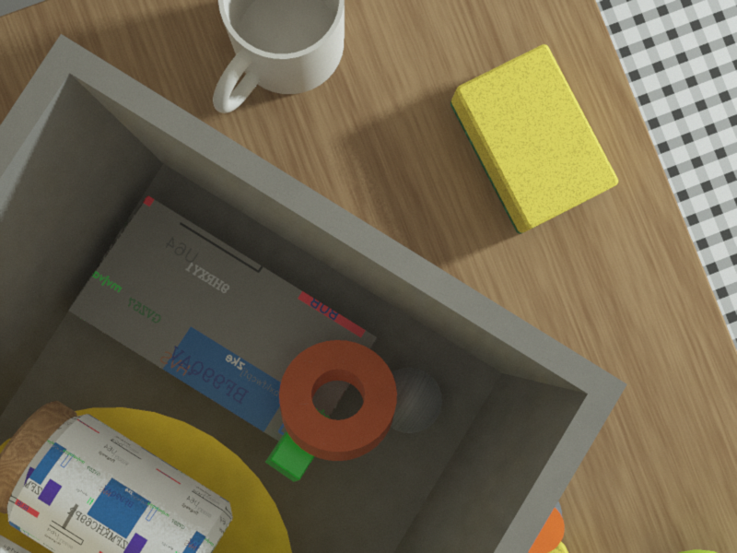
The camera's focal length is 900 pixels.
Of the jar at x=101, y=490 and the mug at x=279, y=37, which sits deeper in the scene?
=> mug
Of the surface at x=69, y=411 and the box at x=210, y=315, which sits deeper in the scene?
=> box at x=210, y=315
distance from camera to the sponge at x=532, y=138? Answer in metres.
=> 0.597
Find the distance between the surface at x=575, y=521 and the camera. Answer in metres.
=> 0.620
